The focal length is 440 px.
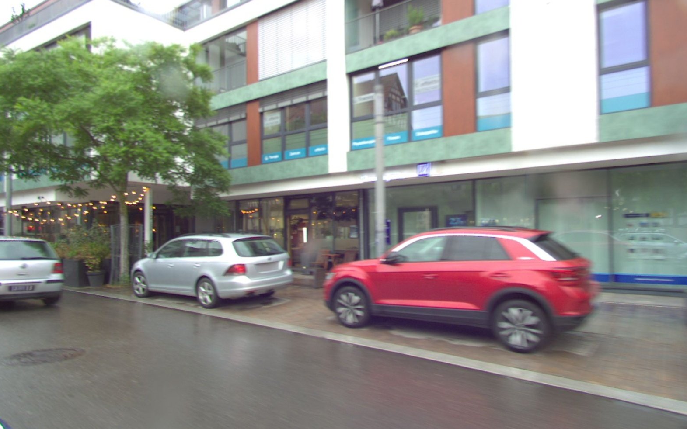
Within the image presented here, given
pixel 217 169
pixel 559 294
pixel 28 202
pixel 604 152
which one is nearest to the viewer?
pixel 559 294

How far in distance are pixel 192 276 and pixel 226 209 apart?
4736mm

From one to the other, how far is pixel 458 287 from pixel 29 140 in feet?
36.8

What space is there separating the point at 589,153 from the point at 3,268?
38.4ft

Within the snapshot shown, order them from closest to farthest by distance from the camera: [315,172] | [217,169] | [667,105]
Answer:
[667,105]
[217,169]
[315,172]

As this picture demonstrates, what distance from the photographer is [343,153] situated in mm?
13377

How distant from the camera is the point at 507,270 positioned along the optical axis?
548cm

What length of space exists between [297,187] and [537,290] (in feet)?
34.3

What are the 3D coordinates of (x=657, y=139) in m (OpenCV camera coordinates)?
(6.48, -1.52, 8.88)

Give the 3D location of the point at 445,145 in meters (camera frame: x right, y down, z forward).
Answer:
(2.69, -1.75, 11.40)

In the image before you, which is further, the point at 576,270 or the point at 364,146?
the point at 364,146

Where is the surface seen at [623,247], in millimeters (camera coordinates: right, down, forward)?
(6772, 763, 10380)

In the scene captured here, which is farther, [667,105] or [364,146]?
[364,146]

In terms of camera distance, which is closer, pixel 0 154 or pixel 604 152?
pixel 604 152

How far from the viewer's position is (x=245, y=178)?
1603 cm

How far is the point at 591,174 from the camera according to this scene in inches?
428

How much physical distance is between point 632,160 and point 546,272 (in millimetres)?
6189

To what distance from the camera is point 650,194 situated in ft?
33.6

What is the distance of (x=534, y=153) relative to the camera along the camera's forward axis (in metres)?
10.3

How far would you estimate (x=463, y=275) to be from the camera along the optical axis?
5803 mm

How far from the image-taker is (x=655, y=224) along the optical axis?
33.3ft

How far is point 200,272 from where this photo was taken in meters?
8.80

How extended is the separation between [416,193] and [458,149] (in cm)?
457
